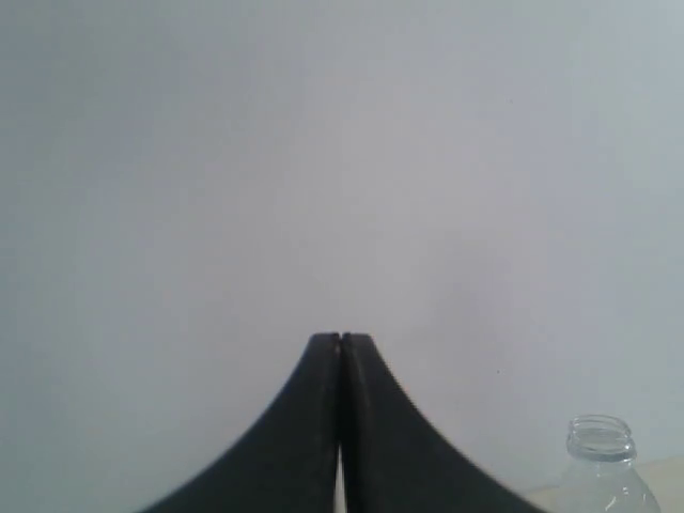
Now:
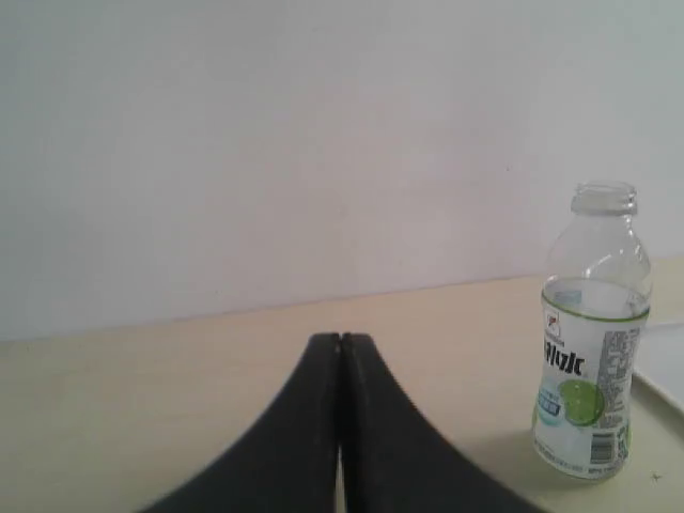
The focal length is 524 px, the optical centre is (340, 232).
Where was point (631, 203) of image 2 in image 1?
[628, 445]
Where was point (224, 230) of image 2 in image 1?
[202, 455]
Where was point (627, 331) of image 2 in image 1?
out of view
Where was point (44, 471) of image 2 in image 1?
out of view
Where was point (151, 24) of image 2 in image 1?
[138, 252]
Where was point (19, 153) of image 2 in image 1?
out of view
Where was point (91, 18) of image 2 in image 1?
[80, 251]
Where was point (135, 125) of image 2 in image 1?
[114, 349]
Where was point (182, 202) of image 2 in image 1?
[157, 427]
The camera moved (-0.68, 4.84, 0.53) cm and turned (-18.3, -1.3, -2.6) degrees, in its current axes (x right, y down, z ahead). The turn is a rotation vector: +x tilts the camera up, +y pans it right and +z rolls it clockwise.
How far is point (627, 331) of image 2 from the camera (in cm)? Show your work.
Match in image 1: out of view, so can't triangulate
Depth by eye: about 35.7 cm
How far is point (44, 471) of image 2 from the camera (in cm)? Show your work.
Match in image 1: out of view, so can't triangulate
Depth by eye: about 44.4 cm
